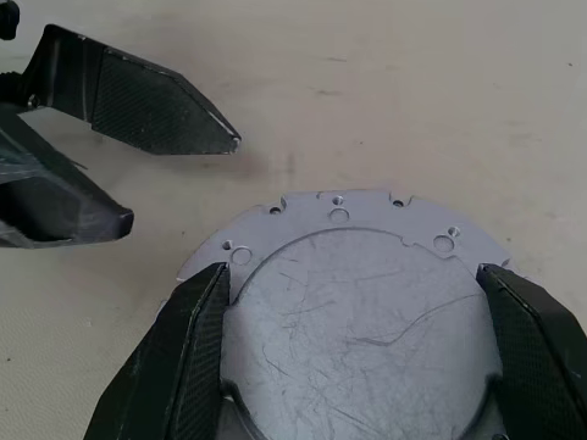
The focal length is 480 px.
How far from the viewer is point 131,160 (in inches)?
6.91

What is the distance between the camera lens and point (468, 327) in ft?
0.314

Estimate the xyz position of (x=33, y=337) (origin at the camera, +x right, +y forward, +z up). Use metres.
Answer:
(-0.072, 0.135, -0.033)

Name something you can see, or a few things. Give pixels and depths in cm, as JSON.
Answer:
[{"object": "lid", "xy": [356, 344], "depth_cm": 9.5}]

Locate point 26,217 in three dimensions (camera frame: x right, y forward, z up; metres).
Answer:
(-0.052, 0.094, 0.001)

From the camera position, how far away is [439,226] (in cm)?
11.4

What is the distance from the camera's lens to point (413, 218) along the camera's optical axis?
11.6cm

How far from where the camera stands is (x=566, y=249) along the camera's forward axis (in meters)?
0.144

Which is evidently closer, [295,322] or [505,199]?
[295,322]

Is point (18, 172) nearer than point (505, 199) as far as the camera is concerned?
Yes

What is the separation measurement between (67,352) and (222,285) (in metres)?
0.060

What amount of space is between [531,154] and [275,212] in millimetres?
105

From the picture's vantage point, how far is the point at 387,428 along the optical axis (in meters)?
0.085

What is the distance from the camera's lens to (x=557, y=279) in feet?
0.449

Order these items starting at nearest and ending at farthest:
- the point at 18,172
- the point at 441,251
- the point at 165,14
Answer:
the point at 18,172
the point at 441,251
the point at 165,14

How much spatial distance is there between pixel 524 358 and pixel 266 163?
0.366 ft

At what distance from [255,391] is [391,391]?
0.025 meters

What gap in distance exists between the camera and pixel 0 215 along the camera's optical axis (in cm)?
9.3
